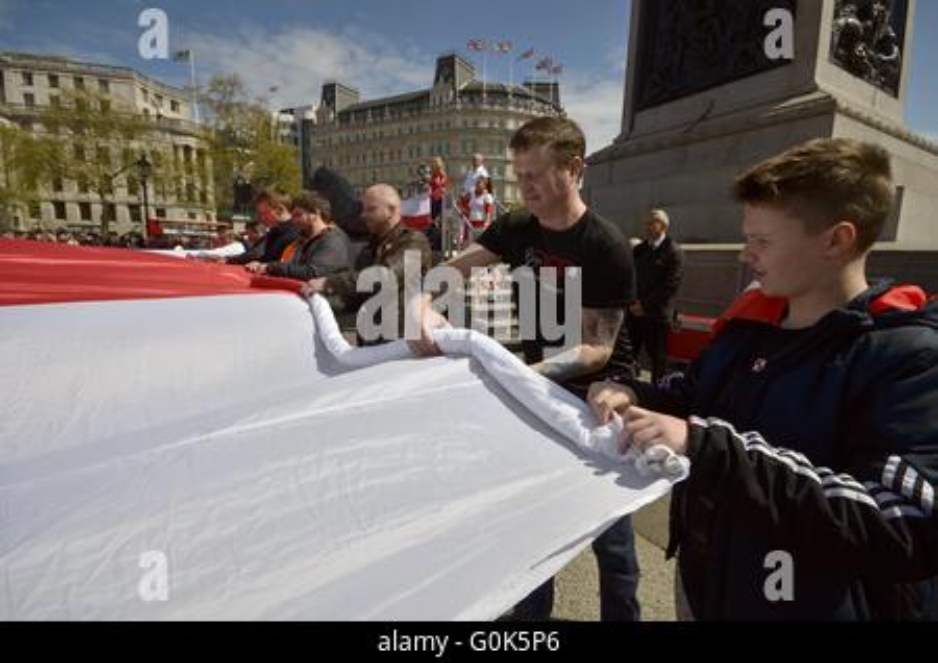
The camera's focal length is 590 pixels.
Prompt: what depth is the man in black t-shirt at pixel (601, 309) at
(a) 0.44 m
(b) 1.67 m
(c) 0.86 m
(d) 3.24 m
Response: b

